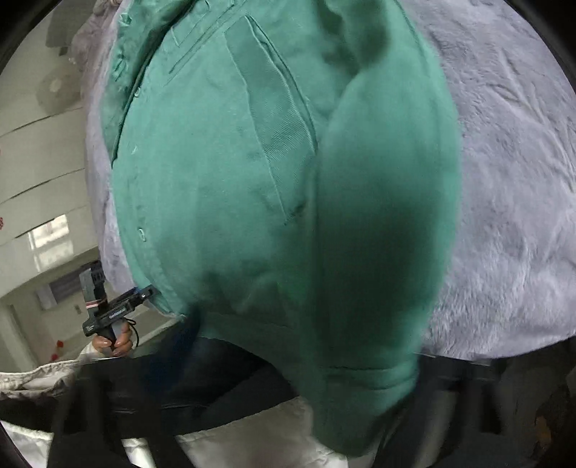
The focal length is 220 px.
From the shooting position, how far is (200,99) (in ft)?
0.403

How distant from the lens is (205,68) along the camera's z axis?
0.113 m

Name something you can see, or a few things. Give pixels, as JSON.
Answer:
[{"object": "blanket", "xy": [511, 215]}]

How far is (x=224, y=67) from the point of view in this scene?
0.341 ft

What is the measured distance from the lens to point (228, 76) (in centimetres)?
10.4

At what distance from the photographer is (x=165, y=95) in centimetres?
15.0

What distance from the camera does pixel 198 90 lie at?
0.402ft

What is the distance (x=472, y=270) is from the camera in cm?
7.7
